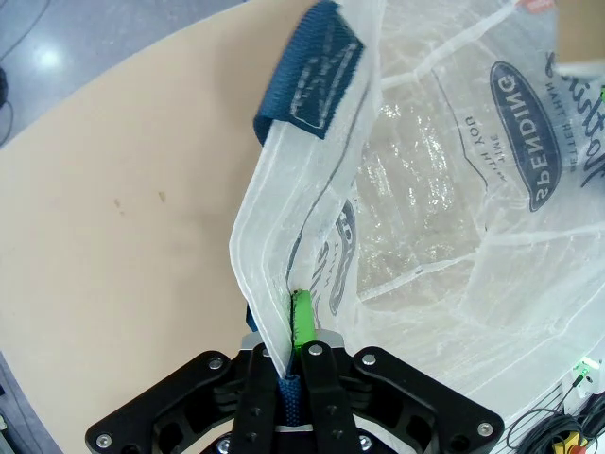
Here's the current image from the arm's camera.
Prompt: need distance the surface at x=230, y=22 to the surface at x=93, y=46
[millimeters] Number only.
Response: 1310

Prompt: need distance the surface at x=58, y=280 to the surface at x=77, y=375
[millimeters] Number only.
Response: 134

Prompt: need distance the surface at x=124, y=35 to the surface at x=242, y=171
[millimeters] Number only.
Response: 1348

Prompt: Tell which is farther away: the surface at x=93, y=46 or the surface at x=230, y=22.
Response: surface at x=93, y=46

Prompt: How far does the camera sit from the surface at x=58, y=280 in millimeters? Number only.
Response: 365

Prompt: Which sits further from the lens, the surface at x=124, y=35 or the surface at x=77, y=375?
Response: surface at x=124, y=35

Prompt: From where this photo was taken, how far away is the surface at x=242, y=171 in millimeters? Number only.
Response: 376

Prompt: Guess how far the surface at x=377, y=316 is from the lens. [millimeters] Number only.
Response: 380

